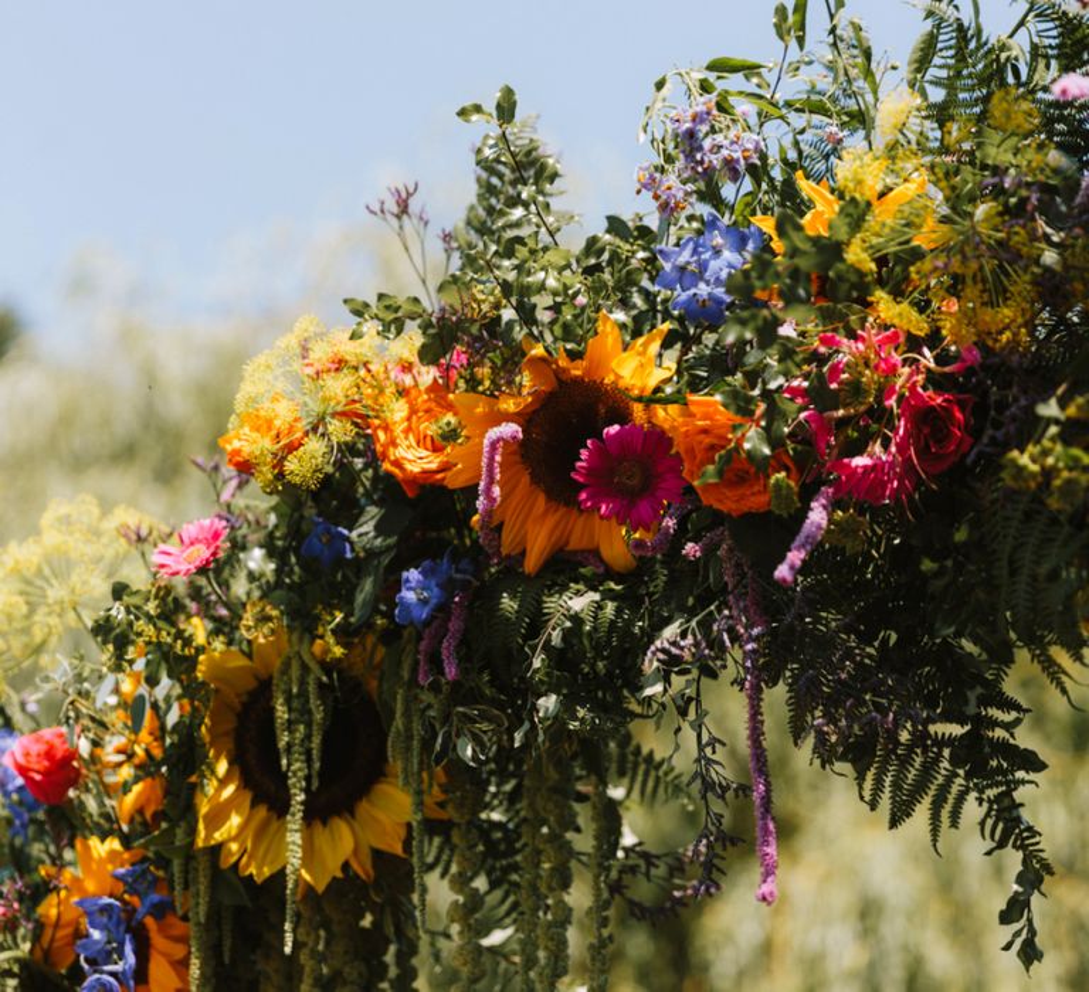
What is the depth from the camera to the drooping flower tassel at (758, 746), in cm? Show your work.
Edges: (750, 587), (768, 905)
Physical size across the line of sight ≈ 19.6 cm
Apparent size = √((768 − 750)² + (905 − 587)²) = 319 px
Focal length ≈ 4230 px
Distance = focal length × physical size ÷ apparent size = 4230 × 19.6 ÷ 319 = 259.9 cm
